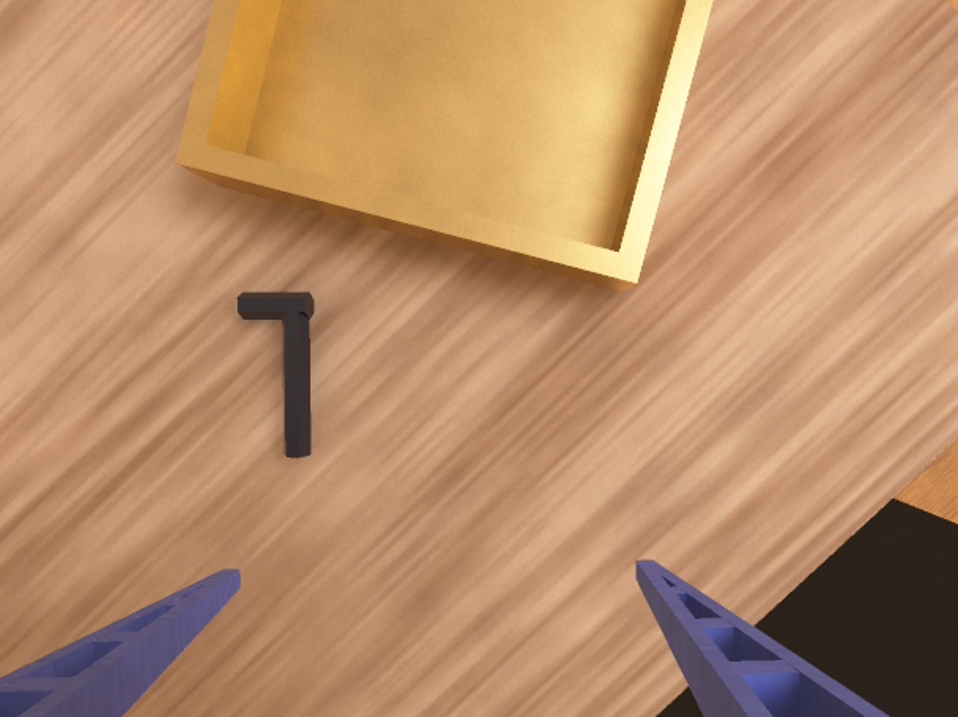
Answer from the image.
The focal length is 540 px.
In gripper coordinates, how is the hex key @ (x=293, y=356) offset from the fingertips in mm? Answer in a sentence.
Answer: The gripper-frame move from the fingertips to the hex key @ (x=293, y=356) is 57 mm left, 52 mm up and 57 mm forward.
How far forward, along the gripper's axis, is the tray @ (x=455, y=110) from the tips of the jaws in mm? Answer in a sentence.
Answer: Ignoring sideways offset, the tray @ (x=455, y=110) is ahead of the fingertips along the tool axis by 62 mm.
What is the distance that the fingertips are from the spot at (x=442, y=130) in mm? Answer in a sentence.
Answer: The gap from the gripper tips to the spot at (x=442, y=130) is around 146 mm.
Left or right: where is the spot at (x=957, y=110) relative to the jaws? Answer in a sentence.
Answer: The spot at (x=957, y=110) is positioned to the gripper's right.
How far past the fingertips, in the pointing direction, is the spot at (x=957, y=110) in mm? Answer in a sentence.
Answer: Ignoring sideways offset, the spot at (x=957, y=110) is ahead of the fingertips along the tool axis by 61 mm.
Are you pointing at the spot at (x=444, y=372) closely enough that the miss is under 20 mm?
Answer: no
would 140 mm of forward travel leave the gripper short of the spot at (x=444, y=372)
Answer: no
